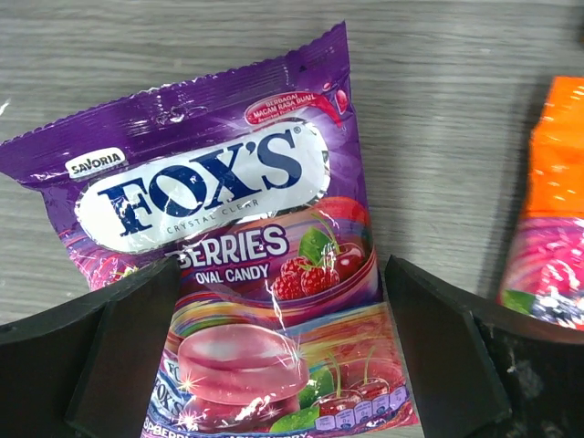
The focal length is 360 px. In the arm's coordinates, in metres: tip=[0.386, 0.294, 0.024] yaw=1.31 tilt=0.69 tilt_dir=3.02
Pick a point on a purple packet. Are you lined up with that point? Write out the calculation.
Purple packet: pixel (228, 172)
Spot straight below the gripper: (281, 266)
Error right in the picture ≈ -0.016 m
Error up in the picture ≈ 0.039 m
Picture right, in the arm's axes = (cos(yaw), sin(yaw)) = (cos(1.31), sin(1.31)) = (0.258, 0.966)
Picture up, in the arm's axes = (-sin(yaw), cos(yaw)) = (-0.966, 0.258)
Move = error right × picture right + error up × picture up = -0.016 × (0.258, 0.966) + 0.039 × (-0.966, 0.258) = (-0.042, -0.005) m
Goal = tip + move = (0.386, 0.294) + (-0.042, -0.005) = (0.344, 0.289) m
Distance to move = √((-0.042)² + (-0.005)²) = 0.042 m
Lined up (within 0.02 m)? 0.042 ≥ 0.02, so no
